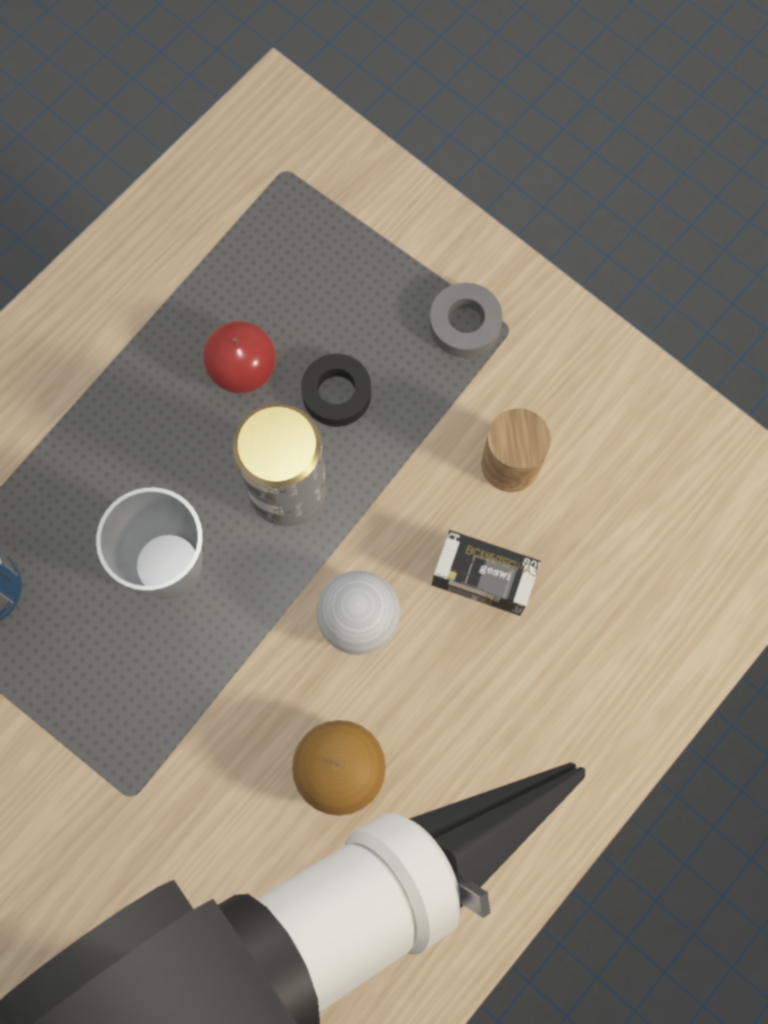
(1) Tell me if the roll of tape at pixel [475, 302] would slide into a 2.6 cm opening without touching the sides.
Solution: No.
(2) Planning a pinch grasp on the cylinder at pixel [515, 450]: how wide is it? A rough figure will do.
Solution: 5 cm.
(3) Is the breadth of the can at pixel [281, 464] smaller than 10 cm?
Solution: Yes.
